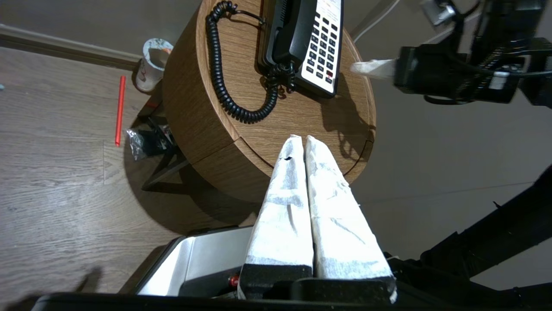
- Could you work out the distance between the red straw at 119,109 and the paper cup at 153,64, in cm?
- 21 cm
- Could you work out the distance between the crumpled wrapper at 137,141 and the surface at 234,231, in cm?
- 45 cm
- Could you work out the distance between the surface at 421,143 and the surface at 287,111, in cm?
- 71 cm
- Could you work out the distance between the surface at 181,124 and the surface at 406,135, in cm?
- 84 cm
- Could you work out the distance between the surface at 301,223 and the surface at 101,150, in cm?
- 91 cm
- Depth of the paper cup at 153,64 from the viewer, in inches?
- 31 in
